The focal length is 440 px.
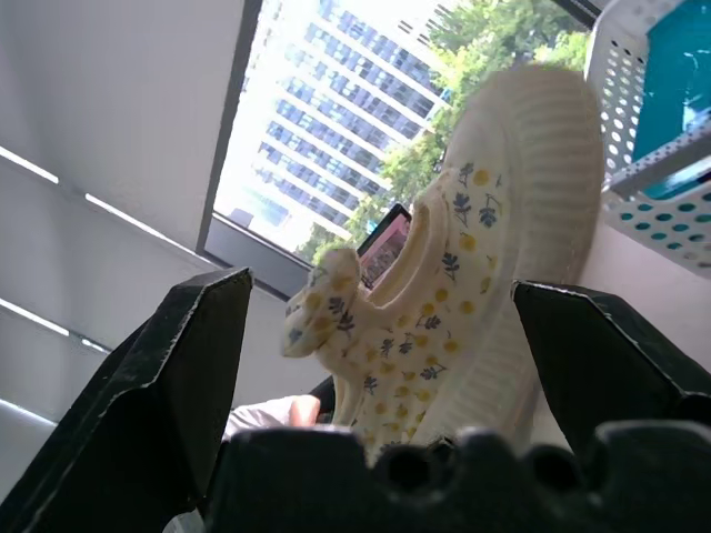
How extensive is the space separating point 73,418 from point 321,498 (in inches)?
1.36

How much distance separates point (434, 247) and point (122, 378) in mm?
113

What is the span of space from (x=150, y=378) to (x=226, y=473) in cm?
1.9

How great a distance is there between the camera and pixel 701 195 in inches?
9.28

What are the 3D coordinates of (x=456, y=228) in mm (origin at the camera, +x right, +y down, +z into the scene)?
(37, -13, 151)

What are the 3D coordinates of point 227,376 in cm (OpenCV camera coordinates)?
(-2.3, 2.1, 8.2)

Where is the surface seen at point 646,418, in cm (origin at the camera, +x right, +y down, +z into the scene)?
(4.3, 2.2, 6.3)

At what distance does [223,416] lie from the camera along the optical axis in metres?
0.079

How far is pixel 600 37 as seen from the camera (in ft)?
1.310

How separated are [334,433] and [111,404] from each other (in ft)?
0.094

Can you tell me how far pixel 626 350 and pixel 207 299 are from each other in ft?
0.219

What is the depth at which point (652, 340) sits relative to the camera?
2.59 inches

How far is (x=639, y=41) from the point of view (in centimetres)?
41.0

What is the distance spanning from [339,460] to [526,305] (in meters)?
0.066

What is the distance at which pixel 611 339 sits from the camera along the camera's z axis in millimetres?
69

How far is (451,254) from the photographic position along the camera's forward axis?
15.1cm

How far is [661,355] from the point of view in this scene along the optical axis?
0.207 feet

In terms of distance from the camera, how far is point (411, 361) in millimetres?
161
